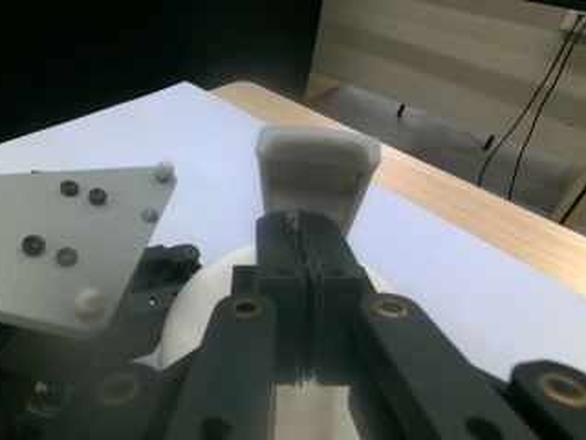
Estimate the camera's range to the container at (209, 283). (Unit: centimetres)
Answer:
around 12.1 cm
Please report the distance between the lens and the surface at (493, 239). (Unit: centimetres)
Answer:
around 36.7 cm
